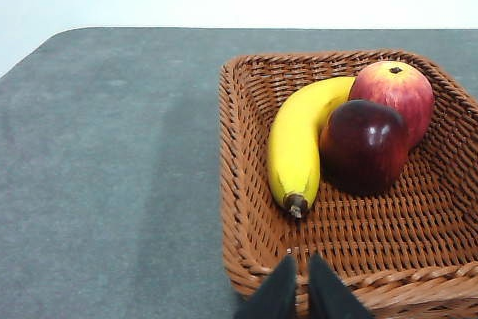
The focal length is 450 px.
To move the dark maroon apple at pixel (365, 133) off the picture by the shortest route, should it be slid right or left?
Right
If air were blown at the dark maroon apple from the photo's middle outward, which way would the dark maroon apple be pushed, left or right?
Right
